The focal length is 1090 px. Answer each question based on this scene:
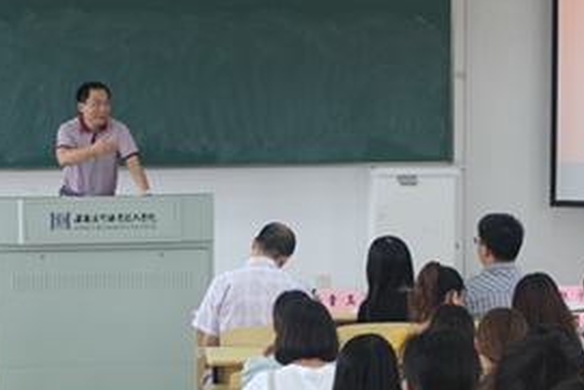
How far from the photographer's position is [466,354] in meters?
2.46

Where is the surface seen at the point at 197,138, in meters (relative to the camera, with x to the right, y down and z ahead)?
(-0.63, -0.37, 7.18)

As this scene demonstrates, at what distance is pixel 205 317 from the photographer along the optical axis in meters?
4.63

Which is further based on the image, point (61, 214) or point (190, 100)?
point (190, 100)

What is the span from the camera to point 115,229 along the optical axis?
5.24 m

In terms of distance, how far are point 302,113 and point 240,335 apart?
3082 mm

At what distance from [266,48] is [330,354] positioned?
4.10 m

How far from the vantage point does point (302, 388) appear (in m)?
3.18

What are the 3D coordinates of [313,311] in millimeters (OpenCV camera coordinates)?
(65, 355, 3317)

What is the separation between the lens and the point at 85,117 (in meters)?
5.90

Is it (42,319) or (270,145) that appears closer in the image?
(42,319)

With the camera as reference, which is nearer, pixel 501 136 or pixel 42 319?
pixel 42 319

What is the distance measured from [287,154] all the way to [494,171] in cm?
150

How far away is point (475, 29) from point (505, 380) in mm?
5594

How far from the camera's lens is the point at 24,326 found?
5239 mm

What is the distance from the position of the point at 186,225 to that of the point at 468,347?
2.97 metres

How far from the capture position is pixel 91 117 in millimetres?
5862

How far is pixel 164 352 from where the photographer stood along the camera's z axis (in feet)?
17.5

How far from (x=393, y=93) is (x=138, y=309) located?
2.70 metres

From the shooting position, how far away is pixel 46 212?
5.18 m

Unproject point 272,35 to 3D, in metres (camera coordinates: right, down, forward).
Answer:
(-0.13, -1.05, 7.16)
